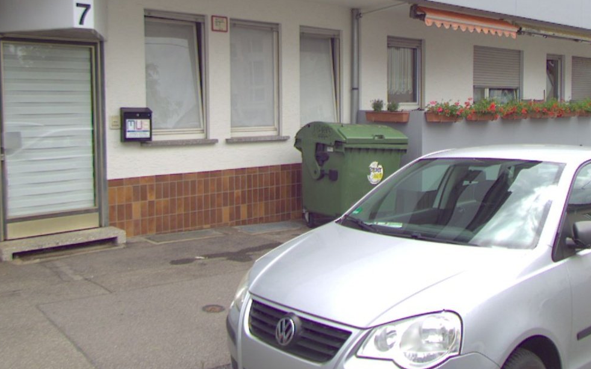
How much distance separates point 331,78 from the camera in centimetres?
958

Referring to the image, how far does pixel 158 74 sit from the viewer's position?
25.0 ft

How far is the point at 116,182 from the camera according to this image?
7.19 metres

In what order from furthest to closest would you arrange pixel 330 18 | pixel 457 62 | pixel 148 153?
pixel 457 62 > pixel 330 18 > pixel 148 153

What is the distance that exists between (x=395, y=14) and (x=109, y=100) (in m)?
5.30

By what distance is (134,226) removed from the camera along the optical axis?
7.35m

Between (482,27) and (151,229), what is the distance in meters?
6.16

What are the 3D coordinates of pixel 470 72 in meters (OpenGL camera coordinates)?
(3.49, 2.14, -11.71)

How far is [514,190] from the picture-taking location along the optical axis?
452 cm

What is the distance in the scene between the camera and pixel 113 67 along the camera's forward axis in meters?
7.05

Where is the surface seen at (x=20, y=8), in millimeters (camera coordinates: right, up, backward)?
(-2767, 1704, -5932)

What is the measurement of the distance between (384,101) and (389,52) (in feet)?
3.08

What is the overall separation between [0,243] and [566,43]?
509 inches

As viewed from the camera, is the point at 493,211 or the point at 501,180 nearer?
the point at 493,211

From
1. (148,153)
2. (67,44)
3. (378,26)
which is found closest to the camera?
(67,44)

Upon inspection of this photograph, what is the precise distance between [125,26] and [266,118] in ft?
8.10

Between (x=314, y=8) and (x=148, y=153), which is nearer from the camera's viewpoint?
(x=148, y=153)

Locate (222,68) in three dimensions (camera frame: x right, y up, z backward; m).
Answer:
(-0.99, 1.51, -8.02)

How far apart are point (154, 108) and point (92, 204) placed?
139cm

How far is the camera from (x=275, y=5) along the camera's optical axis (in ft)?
27.9

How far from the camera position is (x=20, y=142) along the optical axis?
6.49 metres

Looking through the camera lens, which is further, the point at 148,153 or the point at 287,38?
the point at 287,38

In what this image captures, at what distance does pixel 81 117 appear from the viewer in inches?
273
